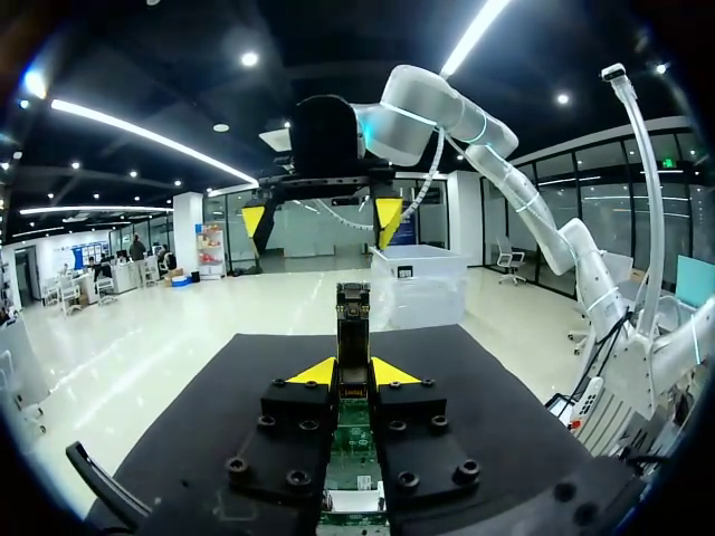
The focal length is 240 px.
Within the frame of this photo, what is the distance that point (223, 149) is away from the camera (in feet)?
10.481

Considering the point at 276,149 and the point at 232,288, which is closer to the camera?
the point at 276,149

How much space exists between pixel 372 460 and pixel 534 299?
4111mm

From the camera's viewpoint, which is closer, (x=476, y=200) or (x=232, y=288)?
(x=232, y=288)

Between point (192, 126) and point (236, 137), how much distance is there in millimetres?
836

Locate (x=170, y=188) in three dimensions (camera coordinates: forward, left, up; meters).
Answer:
(4.246, 4.818, 2.129)

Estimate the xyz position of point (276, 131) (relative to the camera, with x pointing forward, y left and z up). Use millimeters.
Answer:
(2799, 1203, 2027)

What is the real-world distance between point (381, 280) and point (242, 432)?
251.4 centimetres

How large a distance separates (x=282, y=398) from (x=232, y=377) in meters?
0.474

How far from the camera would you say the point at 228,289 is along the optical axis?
4.261 metres

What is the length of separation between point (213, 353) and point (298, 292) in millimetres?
2218

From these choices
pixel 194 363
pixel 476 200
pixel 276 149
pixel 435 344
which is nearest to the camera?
pixel 435 344

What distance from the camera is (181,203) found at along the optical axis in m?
4.713

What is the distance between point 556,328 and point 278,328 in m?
3.352

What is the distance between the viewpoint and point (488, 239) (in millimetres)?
5088

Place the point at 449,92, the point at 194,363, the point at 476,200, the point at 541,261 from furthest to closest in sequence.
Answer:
the point at 476,200, the point at 541,261, the point at 194,363, the point at 449,92

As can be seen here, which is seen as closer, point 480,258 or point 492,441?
point 492,441

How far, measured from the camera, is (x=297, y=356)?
54.1 cm

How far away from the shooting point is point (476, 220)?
16.515 ft

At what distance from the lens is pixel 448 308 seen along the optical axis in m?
2.439

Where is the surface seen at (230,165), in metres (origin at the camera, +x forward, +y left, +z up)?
(3.873, 2.602, 2.136)

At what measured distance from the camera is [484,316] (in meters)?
2.711

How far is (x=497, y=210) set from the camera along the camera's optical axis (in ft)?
15.664
